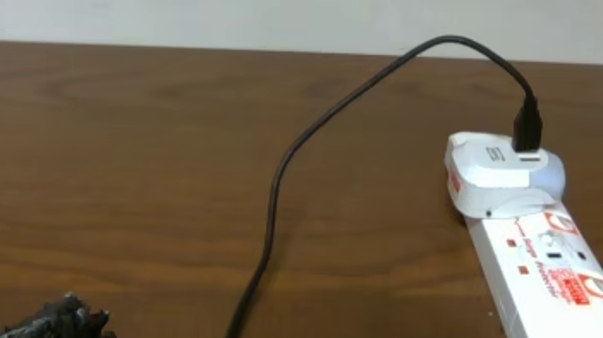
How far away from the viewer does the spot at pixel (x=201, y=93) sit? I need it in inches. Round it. Somewhere near 21 inches.
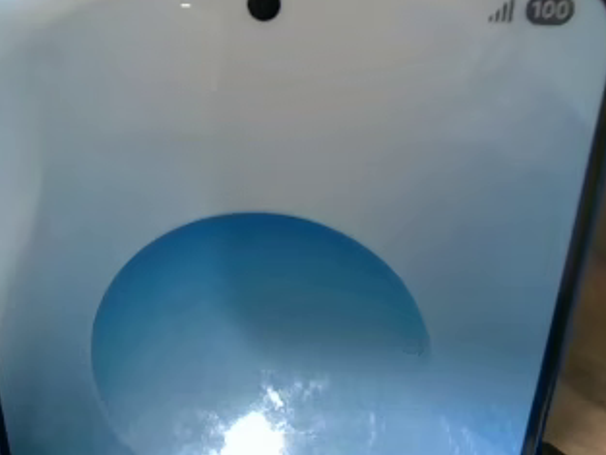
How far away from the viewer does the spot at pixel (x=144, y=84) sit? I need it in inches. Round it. Somewhere near 3 inches.
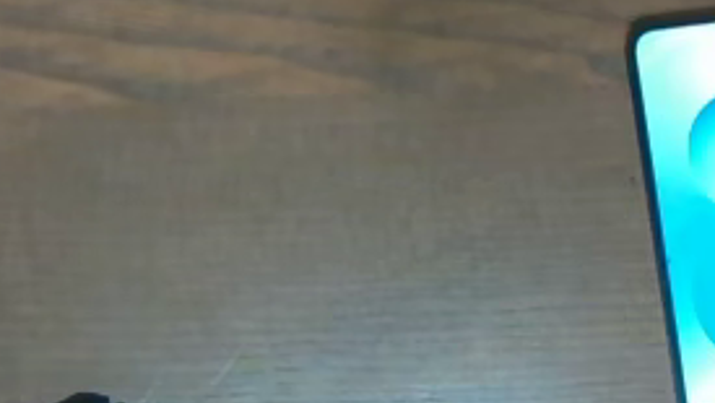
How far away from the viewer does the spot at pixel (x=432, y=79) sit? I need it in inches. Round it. Somewhere near 12 inches.
